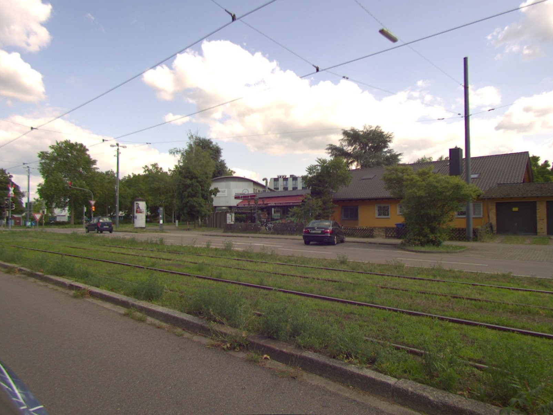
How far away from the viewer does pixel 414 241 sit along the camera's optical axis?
17822 millimetres

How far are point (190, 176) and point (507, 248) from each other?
35.6 metres

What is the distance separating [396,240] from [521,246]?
697 cm

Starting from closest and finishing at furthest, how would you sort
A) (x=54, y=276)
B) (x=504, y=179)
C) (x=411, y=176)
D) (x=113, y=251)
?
(x=54, y=276) < (x=113, y=251) < (x=411, y=176) < (x=504, y=179)

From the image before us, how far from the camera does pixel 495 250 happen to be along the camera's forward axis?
16640 mm

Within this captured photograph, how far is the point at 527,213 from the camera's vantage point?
23274 millimetres

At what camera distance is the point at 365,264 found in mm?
10239

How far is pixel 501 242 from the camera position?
20.1 meters

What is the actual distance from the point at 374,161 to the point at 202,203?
3041 centimetres

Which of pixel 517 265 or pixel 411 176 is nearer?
pixel 517 265

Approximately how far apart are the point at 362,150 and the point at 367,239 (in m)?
42.5

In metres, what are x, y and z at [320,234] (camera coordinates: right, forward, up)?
(2.46, 19.15, -1.49)

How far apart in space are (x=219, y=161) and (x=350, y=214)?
44.3m

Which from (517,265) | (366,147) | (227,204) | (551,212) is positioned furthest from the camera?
(227,204)

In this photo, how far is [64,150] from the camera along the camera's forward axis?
7610 centimetres

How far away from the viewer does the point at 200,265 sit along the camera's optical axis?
410 inches

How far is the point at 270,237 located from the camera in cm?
2988

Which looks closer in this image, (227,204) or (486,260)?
(486,260)

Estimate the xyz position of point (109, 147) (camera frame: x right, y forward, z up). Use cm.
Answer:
(-2137, 4458, 754)

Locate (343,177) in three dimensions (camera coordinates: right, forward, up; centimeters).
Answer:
(652, 3349, 281)

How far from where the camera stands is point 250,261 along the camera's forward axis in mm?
11612

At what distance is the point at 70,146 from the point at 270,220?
198ft

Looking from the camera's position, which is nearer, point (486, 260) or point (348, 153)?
point (486, 260)
